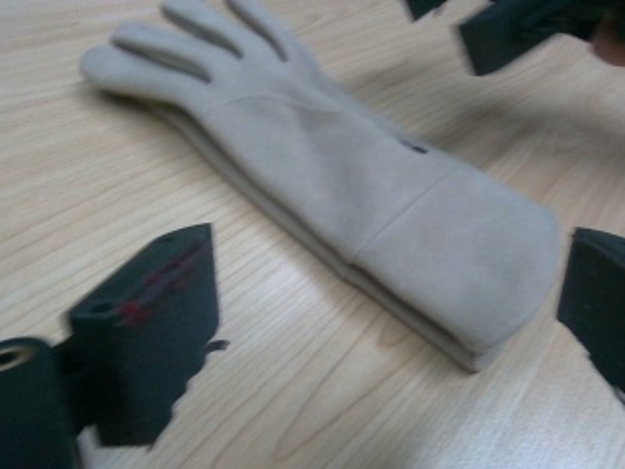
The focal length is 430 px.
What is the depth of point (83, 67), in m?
0.21
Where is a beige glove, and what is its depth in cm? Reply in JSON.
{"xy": [416, 227], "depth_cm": 16.5}
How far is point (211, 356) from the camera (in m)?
0.14
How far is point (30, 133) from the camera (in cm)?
19.3
